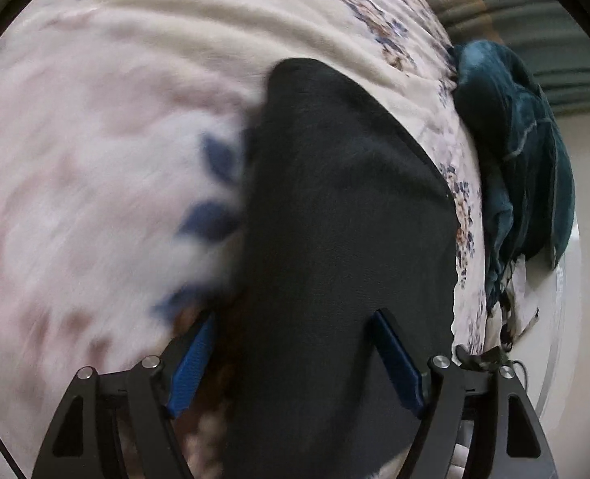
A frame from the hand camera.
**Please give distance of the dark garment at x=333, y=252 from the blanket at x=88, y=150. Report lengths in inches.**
4.4 inches.

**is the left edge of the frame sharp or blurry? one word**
Blurry

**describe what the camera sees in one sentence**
A two-fingered gripper with blue pads is over a folded black cloth on a floral-print fabric, with a bunched-up blue denim item off to the right.

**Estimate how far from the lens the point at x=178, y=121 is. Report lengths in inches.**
3.5 inches.

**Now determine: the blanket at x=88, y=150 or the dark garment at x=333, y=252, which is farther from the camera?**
The dark garment.

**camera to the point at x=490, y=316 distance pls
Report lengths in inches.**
21.2 inches.

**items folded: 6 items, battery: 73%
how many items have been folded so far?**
6 items have been folded so far.

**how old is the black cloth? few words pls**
Can't tell from a photo

